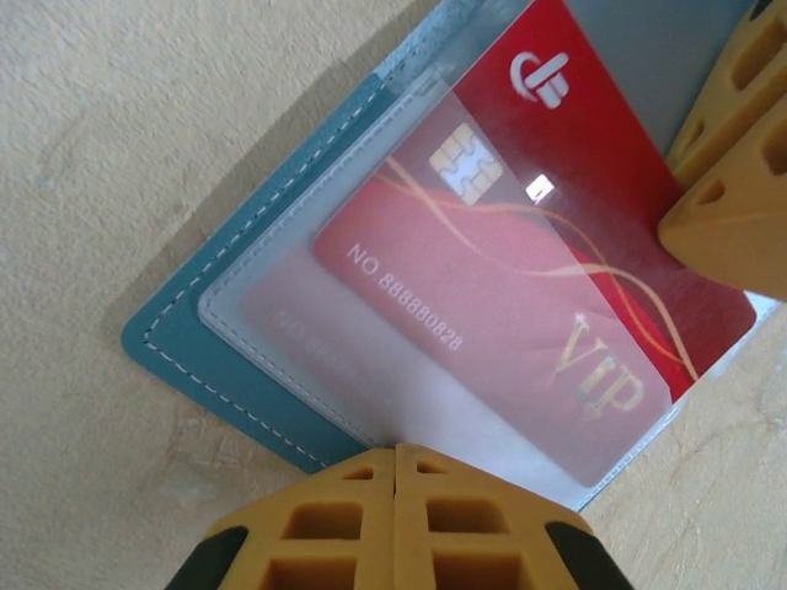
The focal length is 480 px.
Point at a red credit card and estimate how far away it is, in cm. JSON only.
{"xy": [498, 239], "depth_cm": 8.2}
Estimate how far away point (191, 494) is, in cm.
8.8
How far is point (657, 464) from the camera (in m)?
0.124
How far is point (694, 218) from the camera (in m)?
0.080
